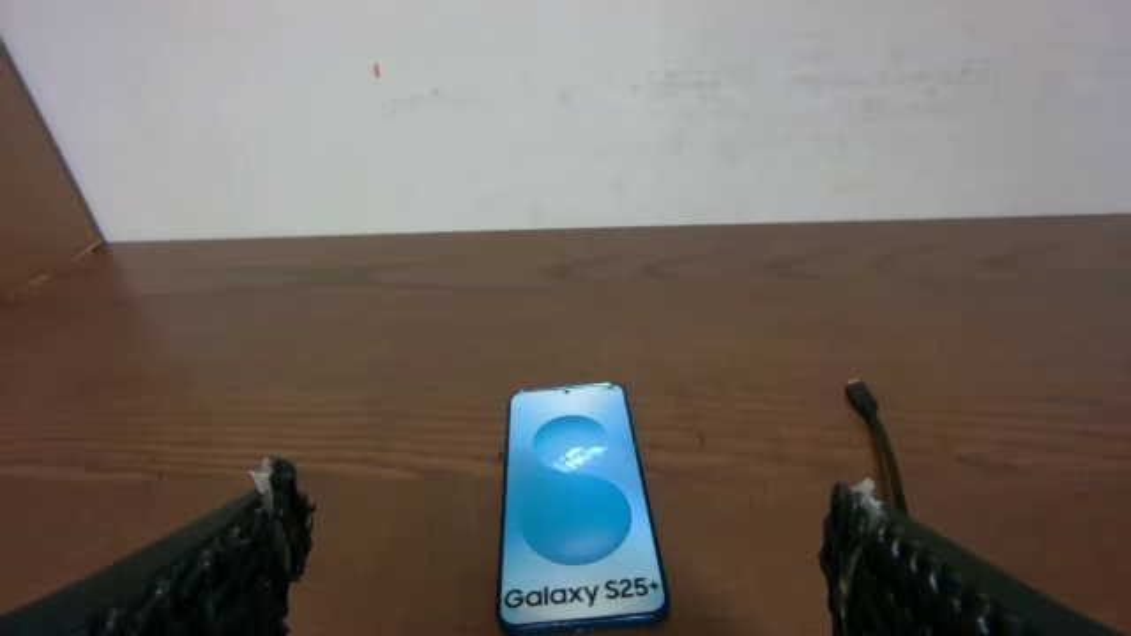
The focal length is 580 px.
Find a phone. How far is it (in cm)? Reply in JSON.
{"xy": [584, 582], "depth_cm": 25.5}
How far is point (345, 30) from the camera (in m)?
0.533
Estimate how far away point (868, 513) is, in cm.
8.9
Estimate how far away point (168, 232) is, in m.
0.648
